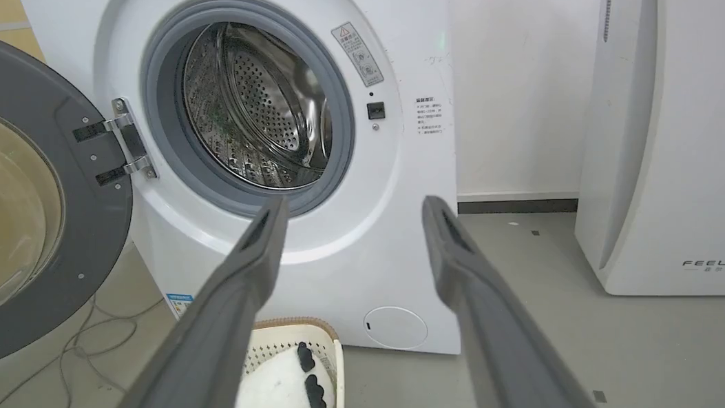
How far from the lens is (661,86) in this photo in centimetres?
48.0

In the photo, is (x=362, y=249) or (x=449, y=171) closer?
(x=449, y=171)

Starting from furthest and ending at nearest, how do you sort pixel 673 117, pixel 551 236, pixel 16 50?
pixel 551 236 > pixel 673 117 > pixel 16 50

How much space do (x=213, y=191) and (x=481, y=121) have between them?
0.69 meters

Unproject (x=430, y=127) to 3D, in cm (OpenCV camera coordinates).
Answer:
(8.4, -9.5, 41.8)

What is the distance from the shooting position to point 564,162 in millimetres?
907

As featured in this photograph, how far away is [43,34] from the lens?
46.2 cm

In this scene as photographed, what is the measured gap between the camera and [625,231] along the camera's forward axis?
2.060ft

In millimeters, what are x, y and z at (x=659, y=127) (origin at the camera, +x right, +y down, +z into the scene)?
(446, -114, 505)

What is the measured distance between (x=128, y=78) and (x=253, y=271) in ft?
1.86

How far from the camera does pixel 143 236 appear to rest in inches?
24.81

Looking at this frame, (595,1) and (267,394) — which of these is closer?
(267,394)

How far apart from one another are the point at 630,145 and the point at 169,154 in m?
0.77

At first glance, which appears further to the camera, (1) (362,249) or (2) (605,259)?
(2) (605,259)

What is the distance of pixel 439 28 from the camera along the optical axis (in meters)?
0.36

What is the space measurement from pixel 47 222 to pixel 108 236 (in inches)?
3.49

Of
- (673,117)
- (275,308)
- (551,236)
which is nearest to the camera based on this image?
(673,117)

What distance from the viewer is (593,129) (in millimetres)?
682

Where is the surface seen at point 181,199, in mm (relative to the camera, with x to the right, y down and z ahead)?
(-322, -8, 588)

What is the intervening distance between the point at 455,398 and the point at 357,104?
511mm

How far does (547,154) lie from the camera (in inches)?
35.72

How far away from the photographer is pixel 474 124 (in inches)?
35.82

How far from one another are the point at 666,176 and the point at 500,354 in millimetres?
663
